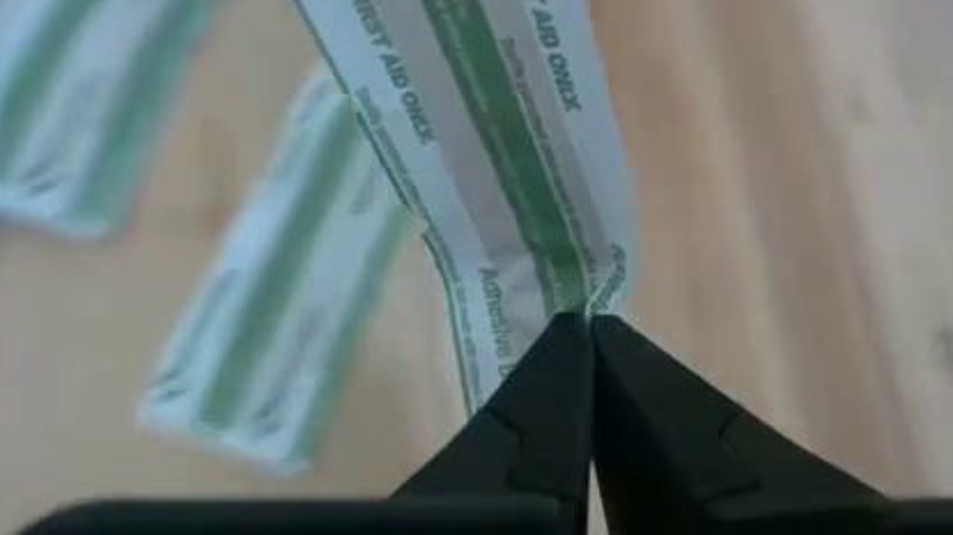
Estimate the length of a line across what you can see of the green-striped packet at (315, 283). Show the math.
True size ~ 3.4 cm
Opposite edges: (225, 242), (369, 308)
Size in the image = sqrt((369 - 225)**2 + (308 - 242)**2) = 158 px
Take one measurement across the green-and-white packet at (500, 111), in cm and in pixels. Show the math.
True size ~ 3.7 cm
Opposite edges: (383, 163), (600, 68)
Size in the image = sqrt((600 - 383)**2 + (163 - 68)**2) = 237 px
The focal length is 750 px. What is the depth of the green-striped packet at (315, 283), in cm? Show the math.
Distance from the camera = focal length * true size / size in the image = 750 * 3.4 / 158 = 16.1 cm
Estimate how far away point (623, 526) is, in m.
0.083
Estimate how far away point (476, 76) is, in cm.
11.2
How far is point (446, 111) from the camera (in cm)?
11.4
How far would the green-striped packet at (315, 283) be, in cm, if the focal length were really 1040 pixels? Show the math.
Distance from the camera = focal length * true size / size in the image = 1040 * 3.4 / 158 = 22.4 cm
